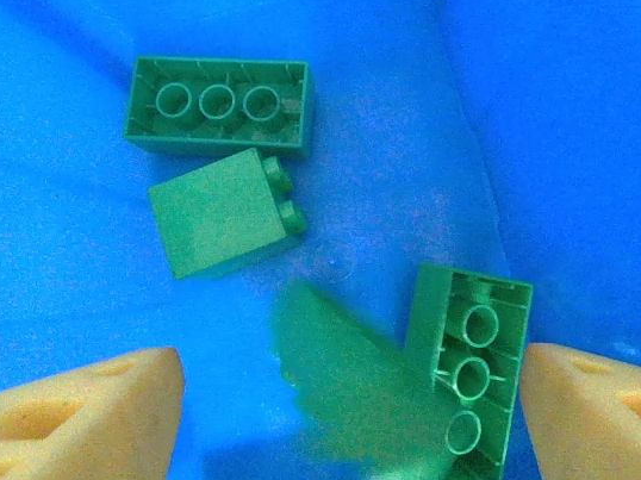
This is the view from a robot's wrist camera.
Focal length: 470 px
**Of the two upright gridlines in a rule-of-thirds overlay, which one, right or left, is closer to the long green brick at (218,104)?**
left

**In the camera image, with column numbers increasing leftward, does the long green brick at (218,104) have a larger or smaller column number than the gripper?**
larger

